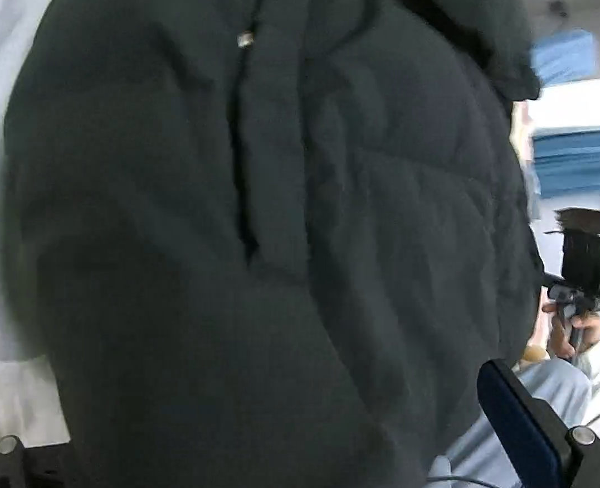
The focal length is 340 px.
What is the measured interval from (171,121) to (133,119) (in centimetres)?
1.3

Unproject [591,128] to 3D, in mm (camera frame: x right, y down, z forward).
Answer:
(1752, -758, 1449)

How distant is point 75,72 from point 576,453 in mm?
162

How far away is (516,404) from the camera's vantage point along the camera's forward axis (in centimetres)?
7.5

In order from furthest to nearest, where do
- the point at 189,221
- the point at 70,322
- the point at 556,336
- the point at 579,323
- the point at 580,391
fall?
1. the point at 556,336
2. the point at 579,323
3. the point at 580,391
4. the point at 189,221
5. the point at 70,322

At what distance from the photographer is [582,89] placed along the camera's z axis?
3.496 feet

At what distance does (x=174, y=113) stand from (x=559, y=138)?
2.373 metres

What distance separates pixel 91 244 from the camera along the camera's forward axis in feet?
0.246

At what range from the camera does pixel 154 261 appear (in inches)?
3.33

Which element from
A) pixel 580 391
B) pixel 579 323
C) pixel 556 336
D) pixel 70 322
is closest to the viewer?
pixel 70 322

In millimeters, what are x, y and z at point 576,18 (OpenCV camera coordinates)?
(1280, -1143, 963)

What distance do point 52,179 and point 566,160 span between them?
2.407 m

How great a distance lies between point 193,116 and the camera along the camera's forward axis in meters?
0.100

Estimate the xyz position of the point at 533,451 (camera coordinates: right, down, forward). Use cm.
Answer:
(5.8, 5.2, 6.0)

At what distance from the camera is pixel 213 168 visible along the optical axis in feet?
0.337

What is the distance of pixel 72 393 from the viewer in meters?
0.069

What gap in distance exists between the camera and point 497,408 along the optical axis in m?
0.085

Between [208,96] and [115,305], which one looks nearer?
[115,305]

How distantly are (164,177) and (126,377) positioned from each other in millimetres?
54

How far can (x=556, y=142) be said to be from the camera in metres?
1.670

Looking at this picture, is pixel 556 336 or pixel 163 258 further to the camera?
pixel 556 336

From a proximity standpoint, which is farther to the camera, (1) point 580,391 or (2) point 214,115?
(1) point 580,391

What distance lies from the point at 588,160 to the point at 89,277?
2.412 meters
